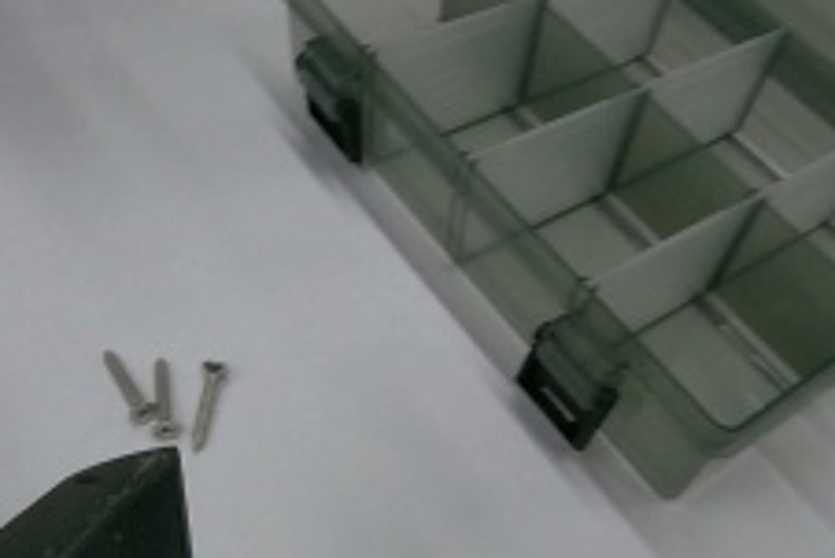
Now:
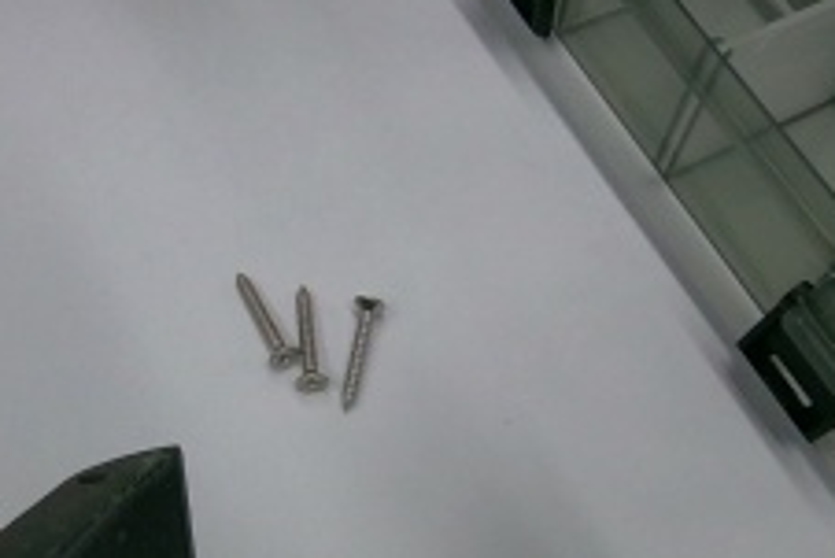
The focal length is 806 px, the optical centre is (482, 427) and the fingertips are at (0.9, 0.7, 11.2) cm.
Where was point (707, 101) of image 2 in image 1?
[469, 200]
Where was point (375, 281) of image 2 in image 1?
[220, 350]
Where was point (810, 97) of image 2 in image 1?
[568, 198]
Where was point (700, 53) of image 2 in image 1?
[455, 164]
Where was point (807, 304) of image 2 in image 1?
[550, 338]
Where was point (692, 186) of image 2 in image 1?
[481, 269]
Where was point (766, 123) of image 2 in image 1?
[505, 208]
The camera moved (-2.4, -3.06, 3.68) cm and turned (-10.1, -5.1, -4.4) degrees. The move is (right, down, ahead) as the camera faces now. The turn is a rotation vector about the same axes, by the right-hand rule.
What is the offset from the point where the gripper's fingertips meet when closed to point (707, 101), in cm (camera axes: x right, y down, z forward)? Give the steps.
Same point in image 1: (469, 200)
Lens distortion: small
With the camera's turn undone = (469, 200) rotated by (10.1, 5.1, 4.4) degrees = (567, 38)
Shift in x = 567 - 707 = -140 px
Pixels from centre = 567 - 482 = 85 px
Depth = (focal length * move right - pixels from centre * move ahead) / shift = (806 * (-2.4) - 85 * 3.68) / (-140) = (-1934.4 - 312.8) / (-140) = -2247.2 / (-140) = 16.1 cm
Right of the camera = (x - centre x) * depth / focal length = (707 - 482) * 16.1 / 806 = 4.5 cm
Down from the camera = (y - centre y) * depth / focal length = (101 - 427) * 16.1 / 806 = -6.5 cm
From the fingertips = (right, down, depth) - fingertips = (4.5, -6.5, 16.1) - (0.9, 0.7, 11.2) = (3.6, -7.2, 4.9) cm
Is that point where the fingertips would close? no
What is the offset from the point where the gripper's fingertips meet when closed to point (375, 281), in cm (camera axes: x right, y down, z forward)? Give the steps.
Same point in image 1: (220, 350)
Lens distortion: small
With the camera's turn undone = (220, 350) rotated by (10.1, 5.1, 4.4) degrees = (302, 189)
Shift in y = 189 - 281 = -92 px
Pixels from centre = 189 - 427 = -238 px
Depth = (focal length * move down - pixels from centre * move ahead) / shift = (806 * (-3.06) - (-238) * 3.68) / (-92) = (-2466.36 - (-875.84)) / (-92) = -1590.52 / (-92) = 17.3 cm
Right of the camera = (x - centre x) * depth / focal length = (375 - 482) * 17.3 / 806 = -2.3 cm
Down from the camera = (y - centre y) * depth / focal length = (281 - 427) * 17.3 / 806 = -3.1 cm
From the fingertips = (right, down, depth) - fingertips = (-2.3, -3.1, 17.3) - (0.9, 0.7, 11.2) = (-3.2, -3.8, 6.1) cm
Is that point where the fingertips would close? no
